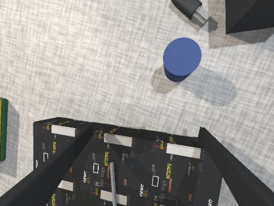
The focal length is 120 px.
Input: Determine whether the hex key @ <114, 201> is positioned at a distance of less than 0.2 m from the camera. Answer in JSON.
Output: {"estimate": true}
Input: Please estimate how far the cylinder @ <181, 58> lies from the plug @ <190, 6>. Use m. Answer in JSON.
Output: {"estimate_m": 0.069}
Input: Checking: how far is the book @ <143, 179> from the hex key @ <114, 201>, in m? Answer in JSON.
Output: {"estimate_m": 0.040}
